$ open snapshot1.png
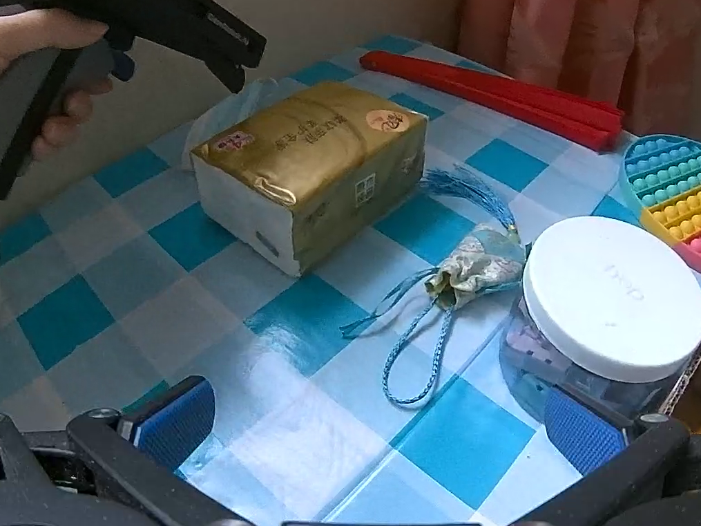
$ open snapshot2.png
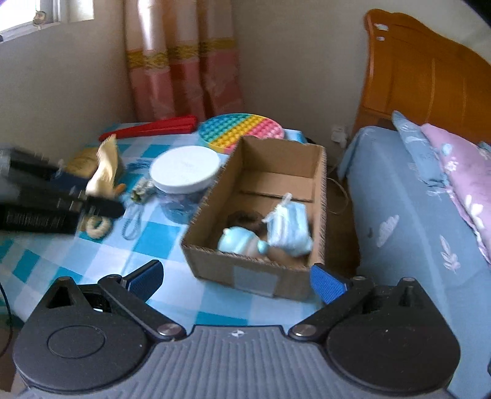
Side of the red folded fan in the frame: left.
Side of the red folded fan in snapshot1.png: right.
